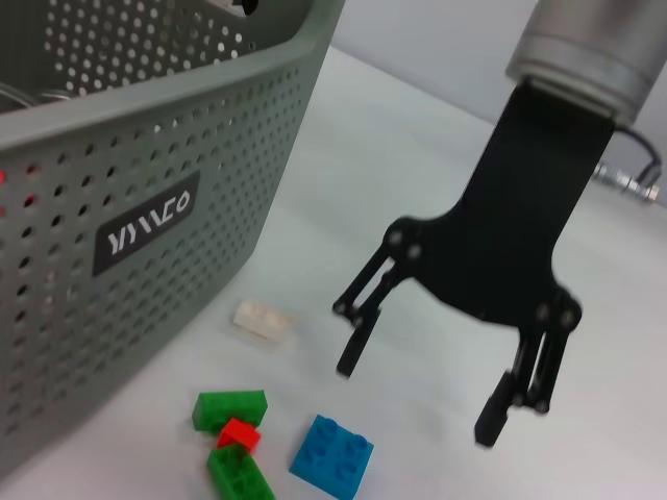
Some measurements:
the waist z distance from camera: Not in the image
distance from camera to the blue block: 28.8 cm
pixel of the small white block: x=262, y=321
